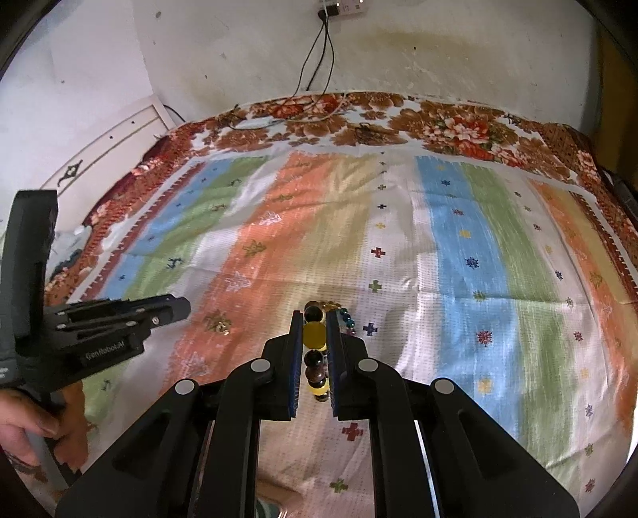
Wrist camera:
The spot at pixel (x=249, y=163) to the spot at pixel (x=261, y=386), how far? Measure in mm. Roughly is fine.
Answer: 640 millimetres.
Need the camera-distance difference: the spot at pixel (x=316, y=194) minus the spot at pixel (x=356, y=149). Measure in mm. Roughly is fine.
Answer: -115 millimetres.
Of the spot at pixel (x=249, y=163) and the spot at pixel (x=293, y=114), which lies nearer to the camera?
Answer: The spot at pixel (x=249, y=163).
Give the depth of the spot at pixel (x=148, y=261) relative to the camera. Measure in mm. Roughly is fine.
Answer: 392 millimetres.
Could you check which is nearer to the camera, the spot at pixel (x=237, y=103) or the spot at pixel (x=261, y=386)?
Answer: The spot at pixel (x=261, y=386).
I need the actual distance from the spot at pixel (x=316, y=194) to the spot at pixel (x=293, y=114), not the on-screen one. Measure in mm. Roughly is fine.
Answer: 526 millimetres.
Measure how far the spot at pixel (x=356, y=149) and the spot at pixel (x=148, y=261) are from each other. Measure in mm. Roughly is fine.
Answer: 546 millimetres.
